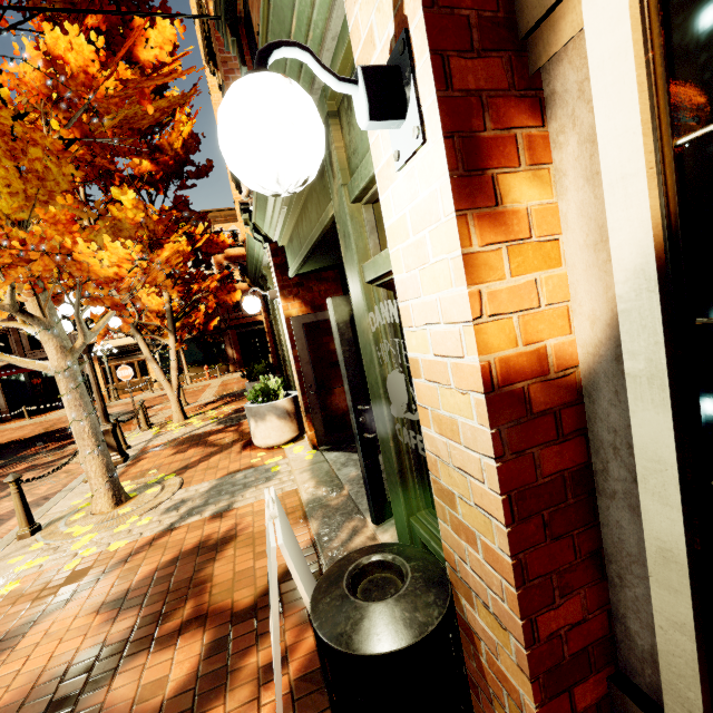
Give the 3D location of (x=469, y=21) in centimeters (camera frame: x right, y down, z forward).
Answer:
(32, -96, 102)

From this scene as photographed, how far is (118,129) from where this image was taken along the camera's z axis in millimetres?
6020

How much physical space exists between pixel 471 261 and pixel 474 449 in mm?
621

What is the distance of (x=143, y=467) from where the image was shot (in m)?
7.12

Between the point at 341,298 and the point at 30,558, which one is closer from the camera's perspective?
the point at 341,298

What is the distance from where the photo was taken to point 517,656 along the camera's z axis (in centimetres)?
123

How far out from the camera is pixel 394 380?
2.04 m

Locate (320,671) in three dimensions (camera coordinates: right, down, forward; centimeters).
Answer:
(-22, 194, 220)

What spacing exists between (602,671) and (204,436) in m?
8.71

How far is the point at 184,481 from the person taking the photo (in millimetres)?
5867

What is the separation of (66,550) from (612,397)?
5757mm

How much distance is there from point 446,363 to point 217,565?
3396 mm

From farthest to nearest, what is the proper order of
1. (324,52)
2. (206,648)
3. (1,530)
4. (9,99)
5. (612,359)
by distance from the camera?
(1,530) → (9,99) → (206,648) → (324,52) → (612,359)

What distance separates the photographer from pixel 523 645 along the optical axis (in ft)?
3.89

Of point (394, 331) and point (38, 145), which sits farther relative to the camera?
point (38, 145)

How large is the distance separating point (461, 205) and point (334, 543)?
3.28 meters

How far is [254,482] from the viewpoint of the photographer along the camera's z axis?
5.19m

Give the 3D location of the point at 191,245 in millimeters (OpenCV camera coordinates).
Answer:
(-4764, -3192, 10266)

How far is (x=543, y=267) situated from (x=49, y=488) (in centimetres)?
976

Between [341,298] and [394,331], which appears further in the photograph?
[341,298]

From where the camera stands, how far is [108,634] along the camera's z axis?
2.86 m

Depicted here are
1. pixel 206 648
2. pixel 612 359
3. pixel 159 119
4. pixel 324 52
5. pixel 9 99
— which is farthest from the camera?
pixel 159 119

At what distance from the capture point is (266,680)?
2209 mm
